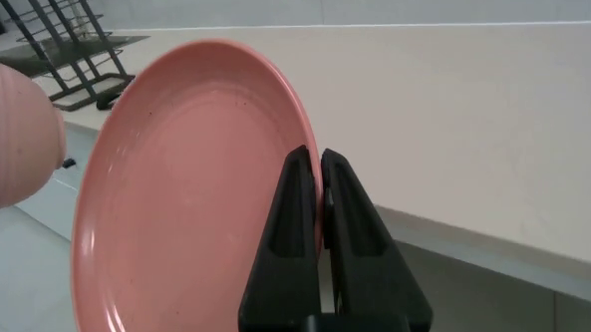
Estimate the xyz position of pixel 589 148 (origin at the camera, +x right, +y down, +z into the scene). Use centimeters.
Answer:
(26.1, -1.6, 28.8)

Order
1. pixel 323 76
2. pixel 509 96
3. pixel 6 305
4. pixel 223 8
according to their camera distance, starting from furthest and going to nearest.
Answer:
1. pixel 6 305
2. pixel 223 8
3. pixel 323 76
4. pixel 509 96

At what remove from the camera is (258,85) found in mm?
141

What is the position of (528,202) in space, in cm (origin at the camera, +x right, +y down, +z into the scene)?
(17.8, 2.8, 24.7)

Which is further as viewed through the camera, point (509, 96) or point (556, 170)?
point (509, 96)

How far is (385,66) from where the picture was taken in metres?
0.524

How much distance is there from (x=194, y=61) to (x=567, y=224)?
26.4 centimetres

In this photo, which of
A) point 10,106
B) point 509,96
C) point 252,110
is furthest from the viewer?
point 509,96

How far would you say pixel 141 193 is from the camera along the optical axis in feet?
0.590

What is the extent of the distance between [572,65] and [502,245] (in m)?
0.362

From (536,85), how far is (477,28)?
0.278 meters

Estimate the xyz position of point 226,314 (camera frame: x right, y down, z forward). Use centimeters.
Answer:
(-3.0, 6.5, 14.0)

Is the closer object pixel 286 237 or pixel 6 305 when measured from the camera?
pixel 286 237

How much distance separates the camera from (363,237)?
0.290ft

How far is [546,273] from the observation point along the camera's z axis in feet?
0.688

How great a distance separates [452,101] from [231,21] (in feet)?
2.656

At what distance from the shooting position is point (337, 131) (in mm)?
376

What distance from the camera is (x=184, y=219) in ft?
0.537

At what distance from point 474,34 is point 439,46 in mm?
86

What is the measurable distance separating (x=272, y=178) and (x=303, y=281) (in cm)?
7.1

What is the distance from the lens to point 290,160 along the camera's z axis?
0.361 ft

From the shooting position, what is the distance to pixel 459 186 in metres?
0.271
